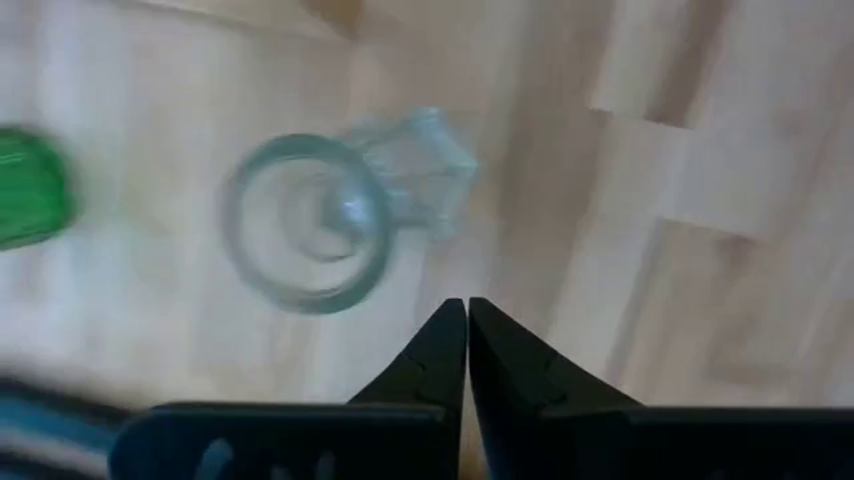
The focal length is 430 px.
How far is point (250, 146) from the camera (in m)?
0.210
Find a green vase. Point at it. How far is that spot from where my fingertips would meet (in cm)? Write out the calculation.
Where the fingertips would meet: pixel (469, 319), depth ≈ 11.0 cm
Green vase: pixel (36, 206), depth ≈ 21.5 cm
Ahead = object depth - fingertip depth = 21.5 - 11.0 = 10.5 cm
Right of the fingertips ≈ -20.8 cm
Down from the fingertips ≈ -3.8 cm
Distance = sqrt(ahead^2 + right^2 + down^2) = sqrt(10.5^2 + (-20.8)^2 + (-3.8)^2) = 23.6 cm
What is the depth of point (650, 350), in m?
0.212
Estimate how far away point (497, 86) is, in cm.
19.2
